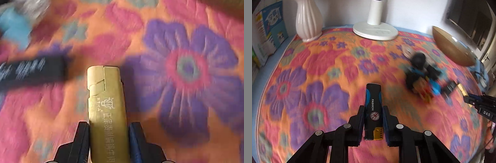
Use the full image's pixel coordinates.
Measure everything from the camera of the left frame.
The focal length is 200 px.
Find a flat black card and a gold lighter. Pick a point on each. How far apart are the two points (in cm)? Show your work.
Flat black card: pixel (24, 71), depth ≈ 14.0 cm
Gold lighter: pixel (107, 107), depth ≈ 12.3 cm
Difference in the image plane ≈ 6.6 cm
Depth difference = 14.0 − 12.3 = 1.7 cm
Distance = √(difference in the image plane² + depth difference²) = √(6.6² + 1.7²) = 6.8 cm
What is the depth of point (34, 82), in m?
0.139
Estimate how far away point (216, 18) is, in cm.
18.5
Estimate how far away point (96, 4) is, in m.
0.196
